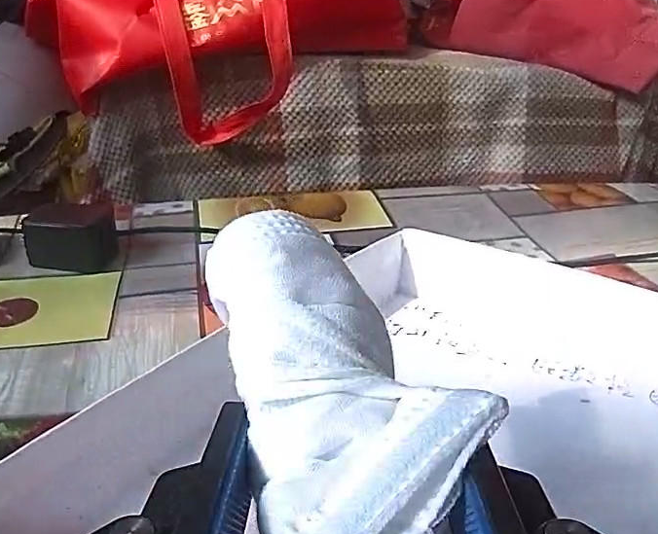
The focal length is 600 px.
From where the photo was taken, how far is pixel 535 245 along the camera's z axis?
1.490ft

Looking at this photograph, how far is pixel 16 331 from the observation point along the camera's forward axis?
320 mm

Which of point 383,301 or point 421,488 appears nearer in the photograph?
point 421,488

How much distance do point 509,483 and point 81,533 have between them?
0.162m

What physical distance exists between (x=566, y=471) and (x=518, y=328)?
0.116 metres

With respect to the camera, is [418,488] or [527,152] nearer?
[418,488]

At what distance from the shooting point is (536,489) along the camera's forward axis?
8.9 centimetres

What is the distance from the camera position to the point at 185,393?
0.753 ft

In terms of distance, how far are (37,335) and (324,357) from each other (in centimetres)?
26.8

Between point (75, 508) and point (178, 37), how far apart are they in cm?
47.4

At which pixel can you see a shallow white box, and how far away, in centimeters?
[597, 344], 30.2 centimeters

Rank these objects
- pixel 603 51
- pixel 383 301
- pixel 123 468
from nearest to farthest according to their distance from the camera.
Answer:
pixel 123 468 < pixel 383 301 < pixel 603 51

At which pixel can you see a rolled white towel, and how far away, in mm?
(342,381), 108 mm

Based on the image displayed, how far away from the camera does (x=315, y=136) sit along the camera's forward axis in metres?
0.633

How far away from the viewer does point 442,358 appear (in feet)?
0.982

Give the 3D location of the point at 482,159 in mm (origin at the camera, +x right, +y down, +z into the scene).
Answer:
(176, -125, 668)

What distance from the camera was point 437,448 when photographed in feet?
0.311

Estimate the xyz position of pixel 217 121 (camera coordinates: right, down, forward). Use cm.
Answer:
(-11.4, -14.9, 59.4)

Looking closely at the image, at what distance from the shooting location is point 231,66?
577 mm
